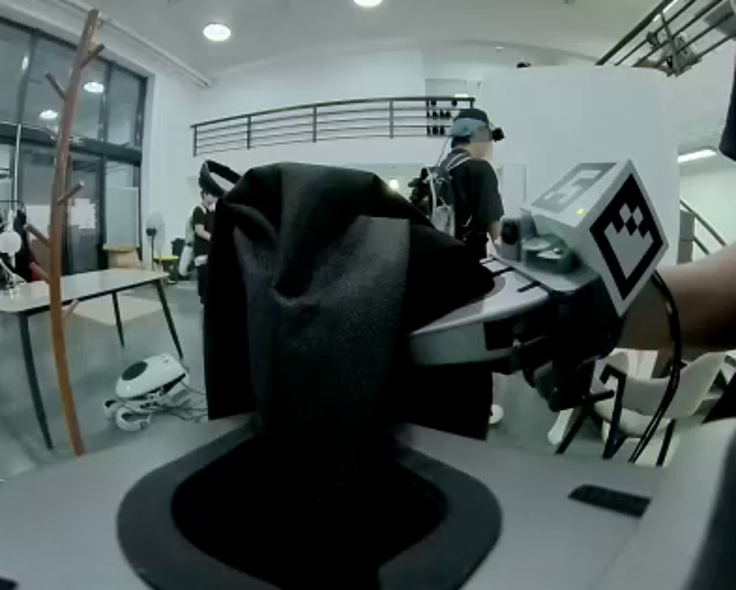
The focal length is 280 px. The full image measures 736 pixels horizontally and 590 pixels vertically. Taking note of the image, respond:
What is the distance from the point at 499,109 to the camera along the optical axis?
345.1 centimetres

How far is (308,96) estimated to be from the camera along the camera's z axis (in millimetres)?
4832

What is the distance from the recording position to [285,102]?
191.28 inches

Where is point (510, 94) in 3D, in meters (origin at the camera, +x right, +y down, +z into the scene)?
(2.062, -2.604, 3.260)

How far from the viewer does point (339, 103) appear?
15.882ft

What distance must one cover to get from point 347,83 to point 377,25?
1.309 metres

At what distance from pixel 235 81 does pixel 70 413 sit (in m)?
6.858

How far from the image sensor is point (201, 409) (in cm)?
151.1

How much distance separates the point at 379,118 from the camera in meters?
4.989

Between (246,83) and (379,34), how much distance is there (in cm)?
299.3

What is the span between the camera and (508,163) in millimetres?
3150

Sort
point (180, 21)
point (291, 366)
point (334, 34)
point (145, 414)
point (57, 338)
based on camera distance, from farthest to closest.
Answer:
point (334, 34), point (180, 21), point (145, 414), point (57, 338), point (291, 366)

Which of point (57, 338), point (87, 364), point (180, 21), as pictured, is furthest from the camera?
point (180, 21)

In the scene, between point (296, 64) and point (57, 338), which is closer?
point (57, 338)

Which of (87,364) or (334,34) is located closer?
(87,364)

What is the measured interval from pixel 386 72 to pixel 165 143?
4783 mm

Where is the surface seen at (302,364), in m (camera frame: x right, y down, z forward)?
(-0.021, 0.023, 0.091)

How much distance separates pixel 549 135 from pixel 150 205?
21.387ft

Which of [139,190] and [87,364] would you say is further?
[139,190]

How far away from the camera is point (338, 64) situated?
4647mm

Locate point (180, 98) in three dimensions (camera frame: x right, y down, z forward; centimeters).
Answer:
(-387.0, -431.2, 436.8)

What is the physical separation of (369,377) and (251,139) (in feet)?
21.216

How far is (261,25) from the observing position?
147.36 inches
